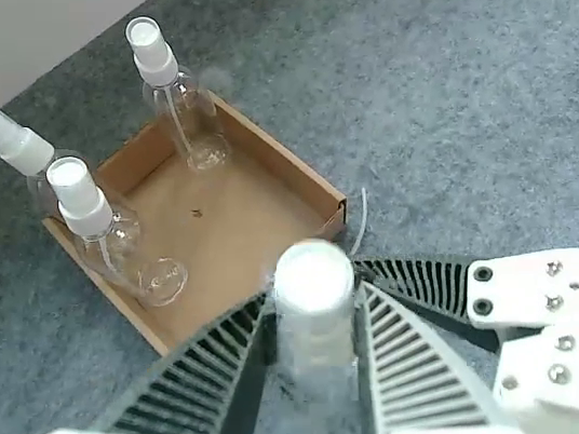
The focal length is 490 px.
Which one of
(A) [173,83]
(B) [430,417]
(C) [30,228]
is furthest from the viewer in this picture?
(C) [30,228]

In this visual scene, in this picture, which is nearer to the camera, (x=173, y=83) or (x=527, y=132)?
(x=173, y=83)

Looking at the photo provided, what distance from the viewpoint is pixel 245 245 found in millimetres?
351

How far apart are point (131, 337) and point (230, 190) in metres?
0.127

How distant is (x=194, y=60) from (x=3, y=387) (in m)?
0.292

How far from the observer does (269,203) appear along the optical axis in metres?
0.362

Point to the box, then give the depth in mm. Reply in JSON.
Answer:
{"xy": [230, 217], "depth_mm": 362}

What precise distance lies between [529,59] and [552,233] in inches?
5.73

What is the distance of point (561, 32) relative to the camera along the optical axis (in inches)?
15.37

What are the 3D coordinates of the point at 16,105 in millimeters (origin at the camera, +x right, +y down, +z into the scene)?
(-239, -98, 433)

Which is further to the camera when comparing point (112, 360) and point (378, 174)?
point (378, 174)

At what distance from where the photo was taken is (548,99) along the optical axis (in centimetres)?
36.7

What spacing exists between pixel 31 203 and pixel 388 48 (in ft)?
1.030

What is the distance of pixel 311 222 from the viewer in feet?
1.153

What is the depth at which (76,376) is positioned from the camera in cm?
33.1

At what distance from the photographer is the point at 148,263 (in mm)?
353

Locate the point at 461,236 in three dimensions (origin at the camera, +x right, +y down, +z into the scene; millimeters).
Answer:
(119, 14, 335)

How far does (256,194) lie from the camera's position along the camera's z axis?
1.203 ft
